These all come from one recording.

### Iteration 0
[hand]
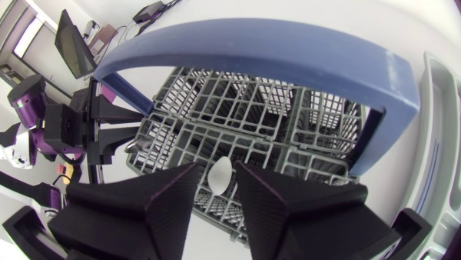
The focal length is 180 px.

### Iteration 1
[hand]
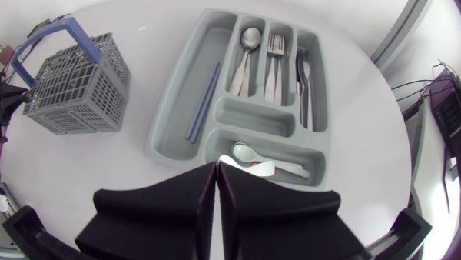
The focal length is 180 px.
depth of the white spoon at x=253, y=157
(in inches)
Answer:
10.7 in
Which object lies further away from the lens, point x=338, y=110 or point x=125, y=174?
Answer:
Point x=338, y=110
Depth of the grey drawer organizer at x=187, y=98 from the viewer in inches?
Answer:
12.3 in
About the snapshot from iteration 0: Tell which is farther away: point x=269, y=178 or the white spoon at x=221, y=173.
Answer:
The white spoon at x=221, y=173
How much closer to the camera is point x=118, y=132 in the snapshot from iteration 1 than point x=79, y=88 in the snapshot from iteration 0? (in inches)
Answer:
24.6 in
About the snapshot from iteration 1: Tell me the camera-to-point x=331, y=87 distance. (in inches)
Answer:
13.8 in
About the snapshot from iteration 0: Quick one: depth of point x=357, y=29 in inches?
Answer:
10.2 in
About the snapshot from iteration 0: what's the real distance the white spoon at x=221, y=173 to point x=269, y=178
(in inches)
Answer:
2.7 in
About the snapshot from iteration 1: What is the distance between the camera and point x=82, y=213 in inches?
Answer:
8.4 in
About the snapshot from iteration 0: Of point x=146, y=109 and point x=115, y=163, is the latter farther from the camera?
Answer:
Yes
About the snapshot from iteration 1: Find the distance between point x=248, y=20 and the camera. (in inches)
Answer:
13.7 in
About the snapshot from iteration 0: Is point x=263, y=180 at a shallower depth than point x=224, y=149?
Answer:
Yes
